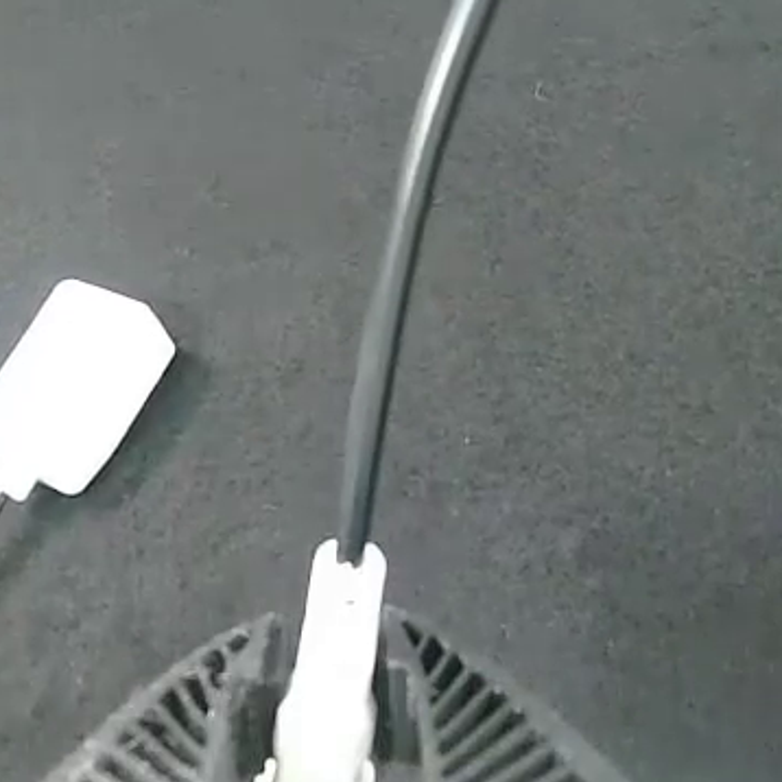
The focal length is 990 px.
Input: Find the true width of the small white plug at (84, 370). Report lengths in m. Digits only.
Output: 0.034
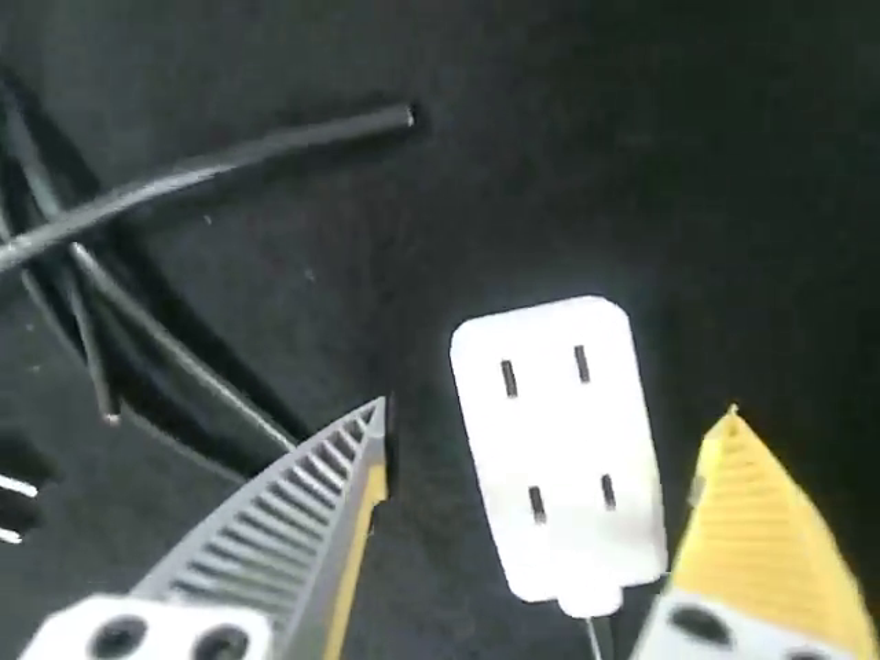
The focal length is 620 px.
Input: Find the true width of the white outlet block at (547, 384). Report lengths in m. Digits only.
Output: 0.029
